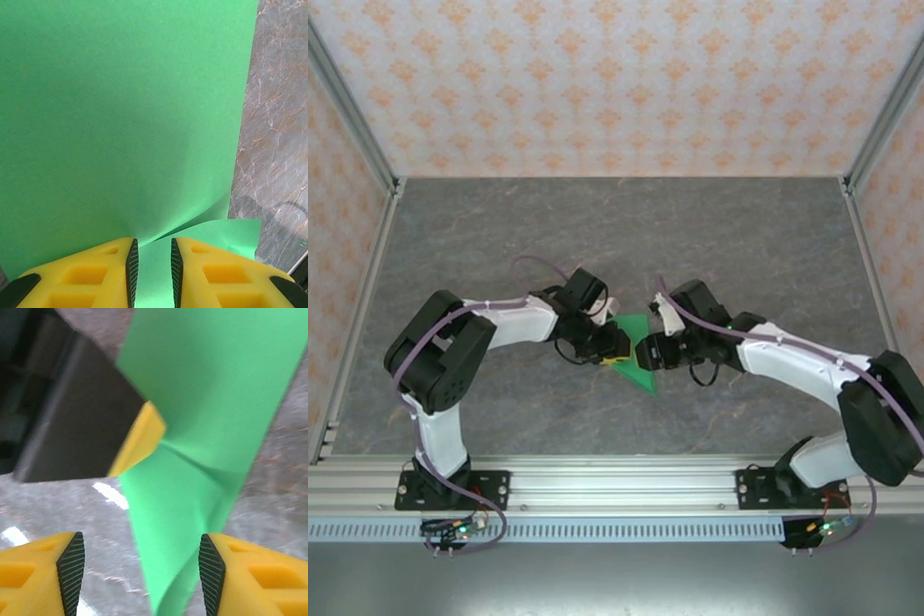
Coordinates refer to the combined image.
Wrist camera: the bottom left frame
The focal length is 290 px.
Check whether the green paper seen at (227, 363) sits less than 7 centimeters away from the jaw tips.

No.

